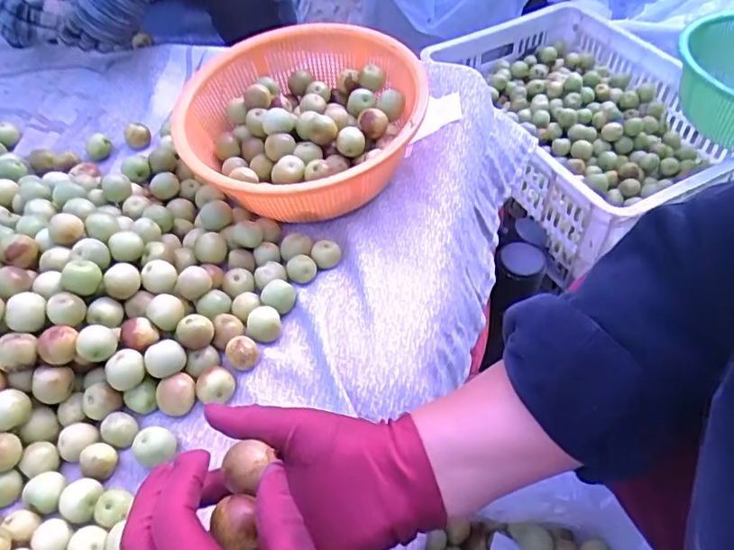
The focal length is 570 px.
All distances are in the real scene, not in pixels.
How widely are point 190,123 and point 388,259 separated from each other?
0.28 m

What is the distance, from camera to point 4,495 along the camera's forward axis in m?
0.44

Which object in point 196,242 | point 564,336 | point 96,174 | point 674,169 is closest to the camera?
point 564,336

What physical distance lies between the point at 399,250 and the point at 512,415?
0.27 m

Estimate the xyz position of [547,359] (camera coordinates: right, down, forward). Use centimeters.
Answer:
(9.7, 4.5, 30.4)

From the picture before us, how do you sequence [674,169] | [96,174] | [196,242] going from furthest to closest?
[674,169] > [96,174] > [196,242]

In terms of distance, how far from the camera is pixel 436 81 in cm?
71.4

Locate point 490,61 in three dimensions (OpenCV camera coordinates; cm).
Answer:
(25.3, -43.9, 116.9)

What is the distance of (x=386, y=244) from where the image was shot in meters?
0.57

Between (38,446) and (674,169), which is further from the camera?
(674,169)

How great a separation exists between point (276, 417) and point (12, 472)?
26.0 centimetres

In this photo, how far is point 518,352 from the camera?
32.0 cm

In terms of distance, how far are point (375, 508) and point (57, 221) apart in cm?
39.7

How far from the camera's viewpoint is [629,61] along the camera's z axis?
1.08 meters

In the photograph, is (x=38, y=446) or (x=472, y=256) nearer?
(x=38, y=446)

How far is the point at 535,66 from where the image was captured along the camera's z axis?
112.2 cm

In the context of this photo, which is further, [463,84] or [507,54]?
[507,54]

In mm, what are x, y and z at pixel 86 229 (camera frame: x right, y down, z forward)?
(-263, -43, 532)

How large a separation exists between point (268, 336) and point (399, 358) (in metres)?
0.12

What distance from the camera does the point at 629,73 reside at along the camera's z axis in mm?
1085

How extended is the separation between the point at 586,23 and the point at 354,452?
1.17 m

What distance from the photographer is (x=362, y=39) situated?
65.8 cm

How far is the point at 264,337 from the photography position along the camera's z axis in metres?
0.51
